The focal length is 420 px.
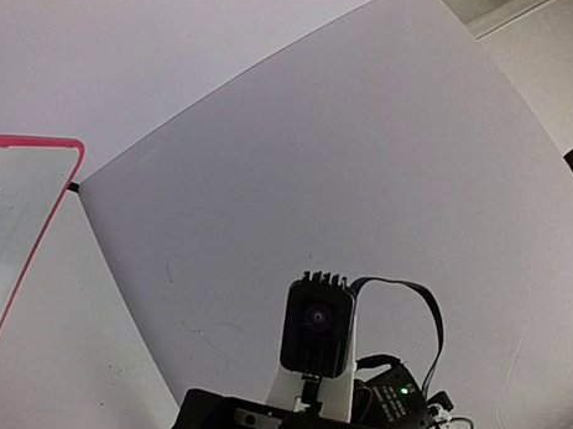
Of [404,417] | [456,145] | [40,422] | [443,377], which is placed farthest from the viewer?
[456,145]

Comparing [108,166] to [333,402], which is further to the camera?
[108,166]

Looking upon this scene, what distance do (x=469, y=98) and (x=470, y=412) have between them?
64.3 cm

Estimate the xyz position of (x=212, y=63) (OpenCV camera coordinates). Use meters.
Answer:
(-0.152, -0.317, 0.836)

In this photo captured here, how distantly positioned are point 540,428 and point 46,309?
0.941 m

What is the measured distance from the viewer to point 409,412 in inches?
10.36

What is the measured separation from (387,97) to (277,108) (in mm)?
239

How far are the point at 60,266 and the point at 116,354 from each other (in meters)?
0.191

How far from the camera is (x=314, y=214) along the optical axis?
84.2 cm

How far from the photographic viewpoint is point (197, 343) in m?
0.830

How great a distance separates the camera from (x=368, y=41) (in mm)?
897

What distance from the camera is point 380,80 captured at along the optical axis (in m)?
0.873

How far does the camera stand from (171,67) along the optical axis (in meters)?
0.774

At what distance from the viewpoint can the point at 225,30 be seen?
30.04 inches

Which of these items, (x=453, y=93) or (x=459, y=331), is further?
(x=453, y=93)

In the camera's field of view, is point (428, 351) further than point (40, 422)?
Yes

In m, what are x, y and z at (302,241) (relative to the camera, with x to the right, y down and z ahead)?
(0.032, 0.054, 0.835)

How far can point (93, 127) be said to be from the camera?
79.0 centimetres

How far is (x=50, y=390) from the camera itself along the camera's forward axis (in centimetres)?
48.2

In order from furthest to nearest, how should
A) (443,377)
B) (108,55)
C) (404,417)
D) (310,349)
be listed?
(443,377), (108,55), (404,417), (310,349)

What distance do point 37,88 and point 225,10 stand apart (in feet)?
1.193

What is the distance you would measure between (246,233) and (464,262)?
0.441 meters

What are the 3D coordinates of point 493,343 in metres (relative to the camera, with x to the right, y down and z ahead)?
(0.404, 0.244, 0.727)
